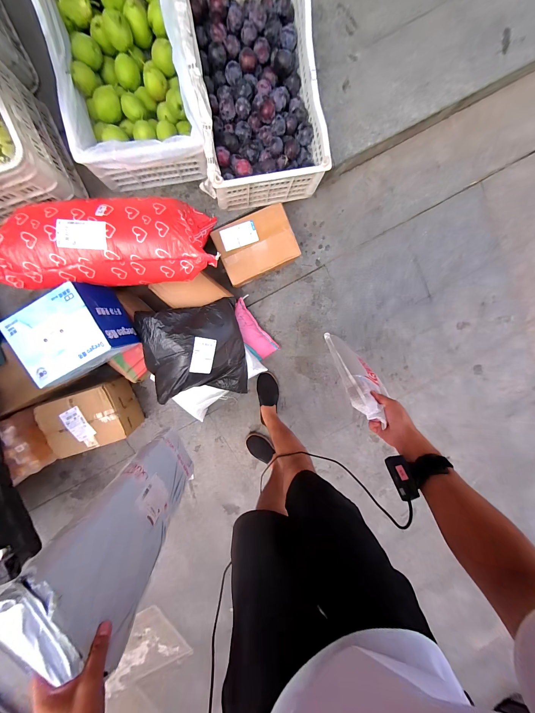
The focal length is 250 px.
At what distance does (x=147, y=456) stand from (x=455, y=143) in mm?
1603

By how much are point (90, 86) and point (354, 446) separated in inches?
62.87

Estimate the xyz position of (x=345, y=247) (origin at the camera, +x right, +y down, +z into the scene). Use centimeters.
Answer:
(33.2, -46.8, 107.9)

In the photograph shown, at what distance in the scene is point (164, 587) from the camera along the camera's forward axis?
4.227ft

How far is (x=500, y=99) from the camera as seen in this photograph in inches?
38.85

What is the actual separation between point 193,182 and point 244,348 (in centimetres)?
60.6

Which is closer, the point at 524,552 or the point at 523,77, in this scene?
the point at 524,552

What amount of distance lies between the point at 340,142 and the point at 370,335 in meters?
0.73

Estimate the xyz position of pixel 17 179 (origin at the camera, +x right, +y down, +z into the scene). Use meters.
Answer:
(-0.652, -0.462, 0.659)

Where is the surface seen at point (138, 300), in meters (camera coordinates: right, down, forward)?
(-0.469, -0.205, 0.919)

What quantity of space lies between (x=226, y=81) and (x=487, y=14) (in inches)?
36.93

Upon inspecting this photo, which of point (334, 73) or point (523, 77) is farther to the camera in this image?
point (523, 77)

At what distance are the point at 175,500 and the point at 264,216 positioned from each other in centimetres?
94.4

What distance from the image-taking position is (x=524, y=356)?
3.822ft

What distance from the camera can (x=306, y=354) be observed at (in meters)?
1.15

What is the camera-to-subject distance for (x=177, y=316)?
0.87 metres

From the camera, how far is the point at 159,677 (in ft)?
4.28

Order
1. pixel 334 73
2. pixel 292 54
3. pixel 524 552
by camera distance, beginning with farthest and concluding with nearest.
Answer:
1. pixel 334 73
2. pixel 292 54
3. pixel 524 552

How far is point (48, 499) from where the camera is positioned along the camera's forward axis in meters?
1.13

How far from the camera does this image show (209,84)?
0.72m

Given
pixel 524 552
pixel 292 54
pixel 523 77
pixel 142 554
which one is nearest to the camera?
pixel 524 552

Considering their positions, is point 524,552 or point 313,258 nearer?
point 524,552

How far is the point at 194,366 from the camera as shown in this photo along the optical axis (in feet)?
2.90
